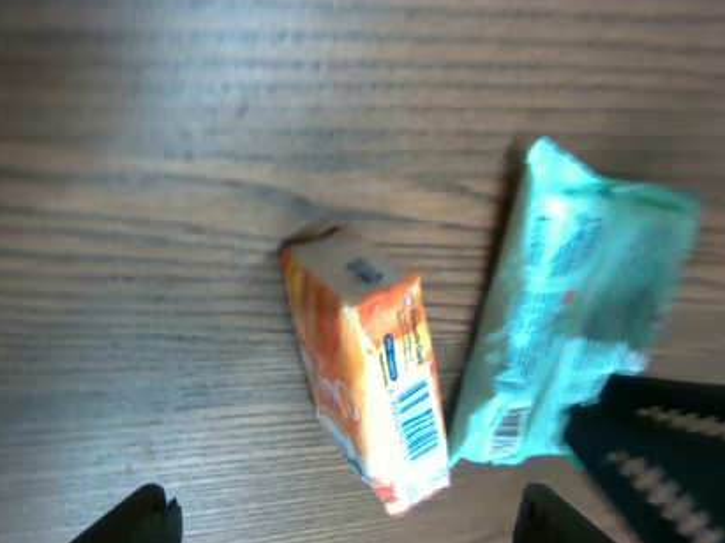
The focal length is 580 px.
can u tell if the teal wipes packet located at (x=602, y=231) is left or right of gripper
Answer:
right
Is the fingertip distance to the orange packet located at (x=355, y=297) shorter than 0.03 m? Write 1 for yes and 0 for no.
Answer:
0
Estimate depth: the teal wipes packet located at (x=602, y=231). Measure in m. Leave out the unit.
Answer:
0.194
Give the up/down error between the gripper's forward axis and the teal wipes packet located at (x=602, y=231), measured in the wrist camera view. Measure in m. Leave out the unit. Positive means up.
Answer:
0.012
